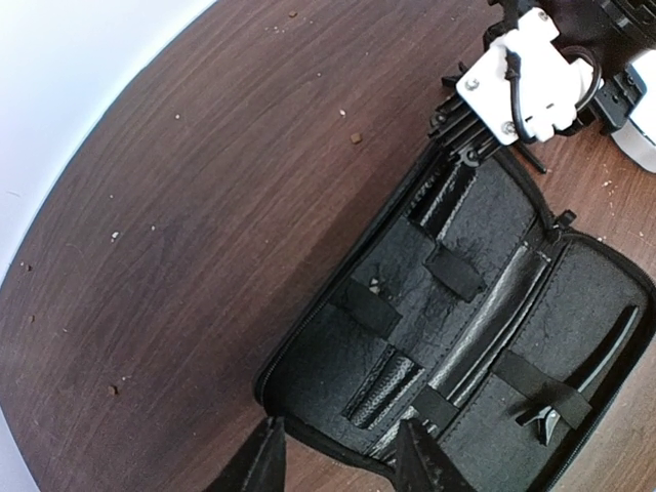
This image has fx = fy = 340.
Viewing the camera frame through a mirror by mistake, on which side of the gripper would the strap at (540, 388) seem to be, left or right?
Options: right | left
left
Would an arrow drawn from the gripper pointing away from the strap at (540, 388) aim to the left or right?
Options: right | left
left
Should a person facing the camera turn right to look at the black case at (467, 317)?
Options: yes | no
no
